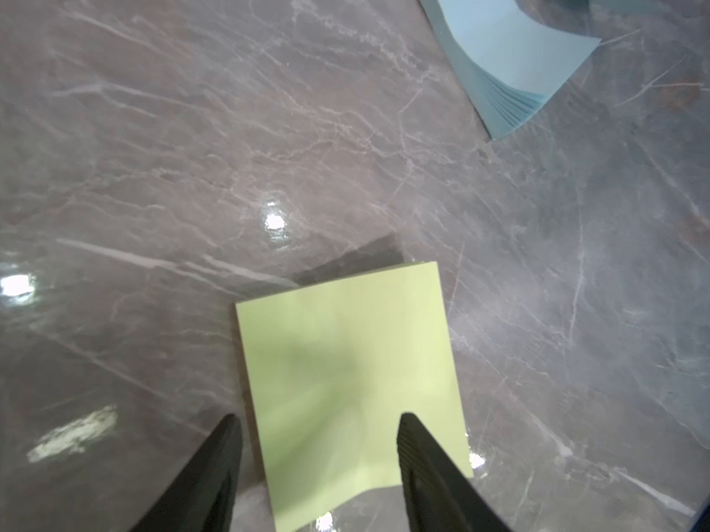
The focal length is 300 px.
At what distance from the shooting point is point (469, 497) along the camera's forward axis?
6.8 centimetres

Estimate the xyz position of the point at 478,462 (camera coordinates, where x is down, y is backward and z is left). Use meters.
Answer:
(0.092, -0.158, -0.060)

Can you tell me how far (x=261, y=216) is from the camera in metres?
0.108

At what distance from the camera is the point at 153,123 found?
0.092m

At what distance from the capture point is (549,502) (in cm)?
18.3

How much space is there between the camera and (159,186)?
0.303ft

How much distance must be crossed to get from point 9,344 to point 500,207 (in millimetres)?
205

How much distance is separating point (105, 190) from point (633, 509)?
34.1 cm

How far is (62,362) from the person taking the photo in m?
0.080

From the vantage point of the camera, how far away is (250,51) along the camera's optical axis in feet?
0.350

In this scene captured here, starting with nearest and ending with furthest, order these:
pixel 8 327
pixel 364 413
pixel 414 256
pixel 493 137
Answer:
1. pixel 8 327
2. pixel 364 413
3. pixel 414 256
4. pixel 493 137

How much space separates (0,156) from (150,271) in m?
0.049

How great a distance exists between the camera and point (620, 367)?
0.218 metres

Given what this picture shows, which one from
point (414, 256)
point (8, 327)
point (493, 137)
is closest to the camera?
point (8, 327)

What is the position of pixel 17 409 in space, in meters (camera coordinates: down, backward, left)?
(0.039, -0.075, 0.097)

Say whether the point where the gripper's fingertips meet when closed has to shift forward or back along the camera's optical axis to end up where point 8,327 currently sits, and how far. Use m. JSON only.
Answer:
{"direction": "back", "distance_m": 0.021}

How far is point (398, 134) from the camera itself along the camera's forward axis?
13.8 cm

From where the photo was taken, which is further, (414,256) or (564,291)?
(564,291)

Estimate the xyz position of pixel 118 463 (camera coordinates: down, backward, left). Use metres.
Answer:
(0.058, -0.086, 0.074)

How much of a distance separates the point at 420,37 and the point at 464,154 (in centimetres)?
5.6

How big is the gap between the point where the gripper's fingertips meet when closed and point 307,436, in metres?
0.014

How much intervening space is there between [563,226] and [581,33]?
119 mm

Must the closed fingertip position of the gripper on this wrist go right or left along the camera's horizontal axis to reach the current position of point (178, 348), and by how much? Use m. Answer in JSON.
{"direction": "left", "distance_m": 0.049}

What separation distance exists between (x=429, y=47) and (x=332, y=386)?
0.498ft

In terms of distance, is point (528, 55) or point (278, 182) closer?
point (278, 182)

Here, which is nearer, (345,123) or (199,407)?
(199,407)

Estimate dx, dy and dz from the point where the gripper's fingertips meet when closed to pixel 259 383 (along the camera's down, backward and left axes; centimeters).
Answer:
(-1.2, -0.3, 2.2)
